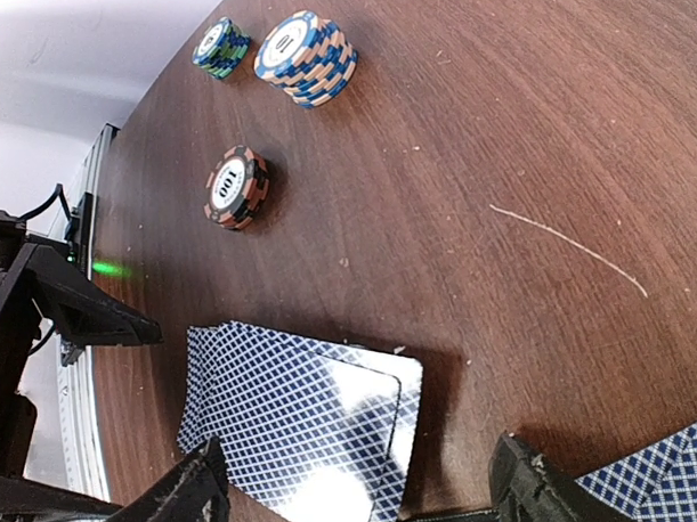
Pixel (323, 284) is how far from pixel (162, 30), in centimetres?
roughly 40.9 centimetres

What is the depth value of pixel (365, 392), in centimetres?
11.0 centimetres.

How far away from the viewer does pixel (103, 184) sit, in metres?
Approximately 0.374 metres.

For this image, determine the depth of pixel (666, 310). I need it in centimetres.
I'd say 7.7 centimetres.

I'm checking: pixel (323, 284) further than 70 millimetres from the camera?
yes

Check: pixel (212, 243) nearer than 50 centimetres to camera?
yes

